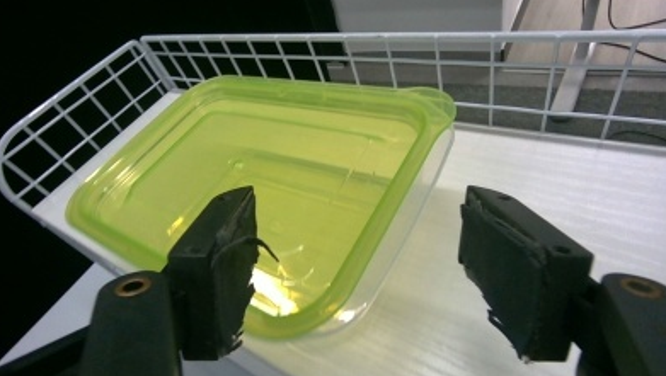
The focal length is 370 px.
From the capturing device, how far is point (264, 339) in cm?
9.8

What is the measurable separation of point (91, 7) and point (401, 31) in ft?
3.92

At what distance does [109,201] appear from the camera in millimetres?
169

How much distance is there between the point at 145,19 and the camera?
3.527ft

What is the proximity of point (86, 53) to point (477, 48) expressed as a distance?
4.601 feet

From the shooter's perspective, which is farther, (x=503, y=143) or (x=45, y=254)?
(x=45, y=254)

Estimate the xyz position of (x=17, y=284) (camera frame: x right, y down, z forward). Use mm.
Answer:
(-847, 261, 973)

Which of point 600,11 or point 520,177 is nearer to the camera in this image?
point 520,177

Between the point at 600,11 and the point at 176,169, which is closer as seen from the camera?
the point at 176,169

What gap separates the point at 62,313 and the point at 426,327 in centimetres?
51.8

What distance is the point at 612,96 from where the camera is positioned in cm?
129.9

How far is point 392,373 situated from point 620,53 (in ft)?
5.83

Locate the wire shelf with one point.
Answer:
(564,170)

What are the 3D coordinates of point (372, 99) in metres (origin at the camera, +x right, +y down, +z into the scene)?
(0.017, -0.038, 0.159)

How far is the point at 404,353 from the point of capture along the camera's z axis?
133 mm

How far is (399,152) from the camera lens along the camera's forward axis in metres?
0.16

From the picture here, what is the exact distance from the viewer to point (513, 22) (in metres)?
1.54

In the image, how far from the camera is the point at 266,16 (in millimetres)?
1392
